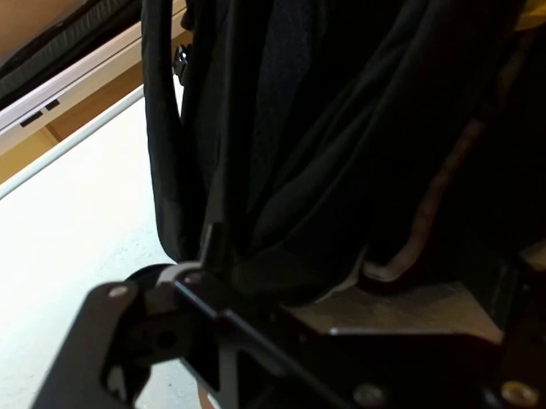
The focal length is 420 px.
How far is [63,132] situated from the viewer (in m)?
2.010

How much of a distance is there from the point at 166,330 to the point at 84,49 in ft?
7.796

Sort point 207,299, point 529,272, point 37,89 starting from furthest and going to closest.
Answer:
point 37,89 > point 529,272 > point 207,299

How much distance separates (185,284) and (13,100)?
2341 mm

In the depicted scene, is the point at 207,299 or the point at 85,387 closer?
the point at 85,387

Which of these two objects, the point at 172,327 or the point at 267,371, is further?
the point at 172,327

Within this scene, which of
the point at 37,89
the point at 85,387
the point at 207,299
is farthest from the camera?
the point at 37,89

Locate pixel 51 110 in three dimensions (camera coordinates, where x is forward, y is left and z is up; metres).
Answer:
(1.903, 1.016, 0.432)

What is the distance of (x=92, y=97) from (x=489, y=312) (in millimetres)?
2219

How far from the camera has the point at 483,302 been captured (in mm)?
142

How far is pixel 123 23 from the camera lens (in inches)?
85.93

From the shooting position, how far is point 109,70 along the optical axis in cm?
199.1

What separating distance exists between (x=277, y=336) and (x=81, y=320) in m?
0.046

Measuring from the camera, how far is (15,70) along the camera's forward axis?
202.0 cm

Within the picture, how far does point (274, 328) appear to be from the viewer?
87mm

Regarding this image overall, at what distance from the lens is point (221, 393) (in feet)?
0.336

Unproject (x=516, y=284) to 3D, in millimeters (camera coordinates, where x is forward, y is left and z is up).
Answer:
(126, -73, -24)

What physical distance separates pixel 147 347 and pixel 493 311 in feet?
0.352

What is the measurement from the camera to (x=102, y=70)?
1969 mm

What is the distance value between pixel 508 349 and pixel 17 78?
95.33 inches

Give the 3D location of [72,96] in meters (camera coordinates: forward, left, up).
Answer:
(1.934, 0.934, 0.505)

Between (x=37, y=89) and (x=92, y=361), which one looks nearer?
(x=92, y=361)

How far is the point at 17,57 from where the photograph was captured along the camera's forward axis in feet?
6.881
